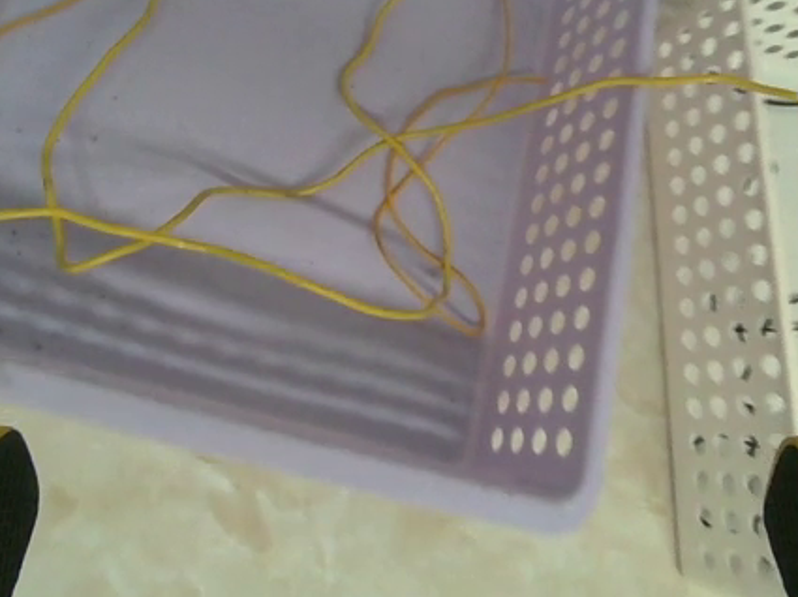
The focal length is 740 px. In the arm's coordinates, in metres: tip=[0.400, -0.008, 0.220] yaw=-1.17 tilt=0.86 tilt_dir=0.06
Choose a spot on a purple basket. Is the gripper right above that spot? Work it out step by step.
Purple basket: pixel (556, 308)
Where the gripper would land: (233, 465)
Error right in the image ~ 0.123 m
Error up in the image ~ 0.057 m
Image right, in the arm's axes = (cos(yaw), sin(yaw)) = (cos(-1.17), sin(-1.17)) = (0.390, -0.921)
Image up, in the arm's axes = (-sin(yaw), cos(yaw)) = (0.921, 0.390)
Move = error right * image right + error up * image up = 0.123 * (0.390, -0.921) + 0.057 * (0.921, 0.390) = (0.100, -0.091) m
Target = tip + move = (0.400, -0.008) + (0.100, -0.091) = (0.500, -0.099) m
Length of the move = sqrt(0.100**2 + (-0.091)**2) = 0.135 m
Lined up (within 0.02 m)? 0.135 >= 0.02, so no
